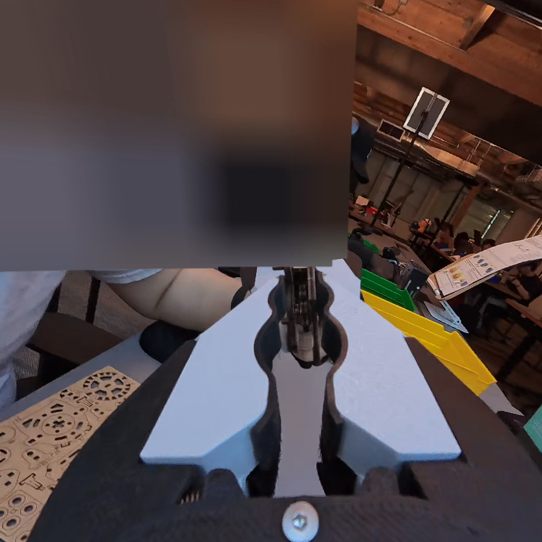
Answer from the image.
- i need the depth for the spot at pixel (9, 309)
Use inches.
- 12.1 in, roughly.
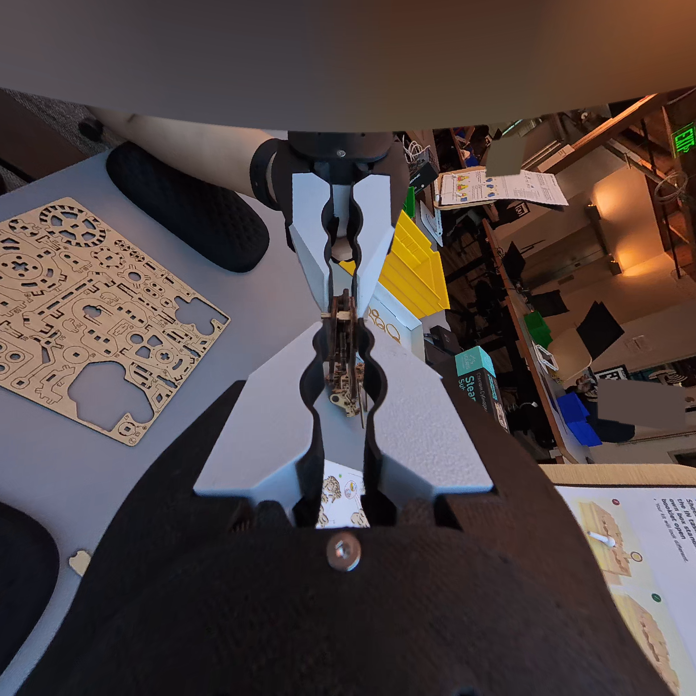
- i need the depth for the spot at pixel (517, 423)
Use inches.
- 69.4 in, roughly.
